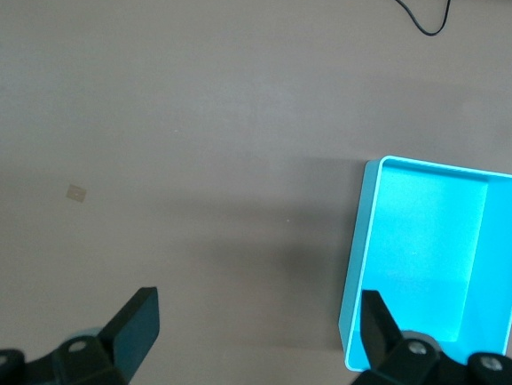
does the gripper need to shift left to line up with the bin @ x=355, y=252 no
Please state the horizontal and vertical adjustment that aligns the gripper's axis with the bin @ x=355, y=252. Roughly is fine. Move the gripper 0.12m to the right and 0.11m down.
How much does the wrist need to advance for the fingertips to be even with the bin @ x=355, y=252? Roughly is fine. 0.37m in the pointing direction.
